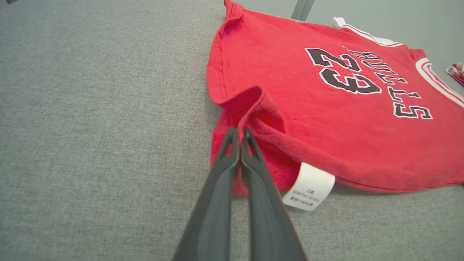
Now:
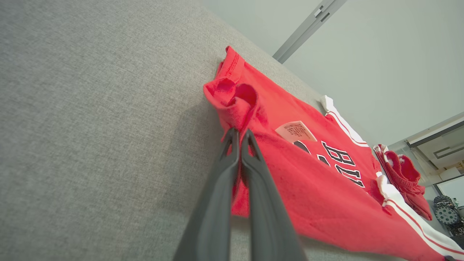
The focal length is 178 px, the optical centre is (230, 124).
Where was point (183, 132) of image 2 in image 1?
[216, 115]
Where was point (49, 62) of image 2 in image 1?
[91, 94]
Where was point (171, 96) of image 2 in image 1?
[195, 86]
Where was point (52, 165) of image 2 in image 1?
[117, 171]
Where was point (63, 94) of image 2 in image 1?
[109, 113]
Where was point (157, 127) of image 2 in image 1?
[191, 117]
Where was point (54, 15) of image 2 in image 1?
[83, 57]
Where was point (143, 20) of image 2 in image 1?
[152, 33]
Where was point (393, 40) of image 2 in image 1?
out of view
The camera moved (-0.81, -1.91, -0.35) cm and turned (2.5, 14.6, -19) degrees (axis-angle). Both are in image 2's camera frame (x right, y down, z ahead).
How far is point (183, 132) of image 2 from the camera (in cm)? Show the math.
Same point in image 1: (216, 115)
Lens distortion: small
Corrected for the turn = (216, 115) rotated by (-2.5, -14.6, 19) degrees = (172, 110)
Disparity in y = 110 - 132 = -22 px
Pixels from centre = 110 - 124 = -14 px
Depth = (focal length * move down - pixels from centre * move ahead) / disparity = (178 * (-1.91) - (-14) * (-0.35)) / (-22) = (-339.98 - 4.9) / (-22) = -344.88 / (-22) = 15.7 cm
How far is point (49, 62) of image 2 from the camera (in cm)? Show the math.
Same point in image 1: (91, 94)
Lens distortion: too large to triangulate
Depth: about 12.0 cm
